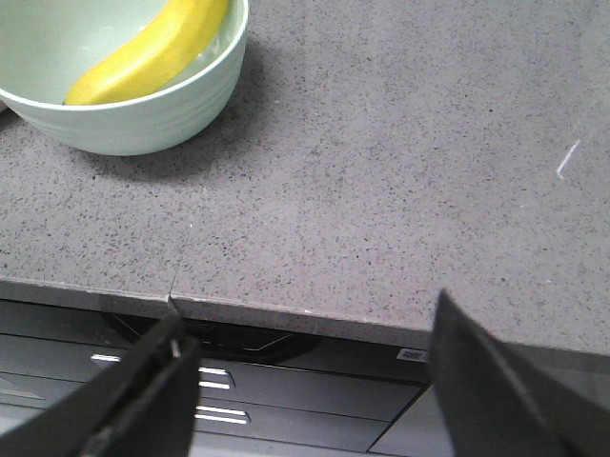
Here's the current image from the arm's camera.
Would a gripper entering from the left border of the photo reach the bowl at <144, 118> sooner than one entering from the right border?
yes

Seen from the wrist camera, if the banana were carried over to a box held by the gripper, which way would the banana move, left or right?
right

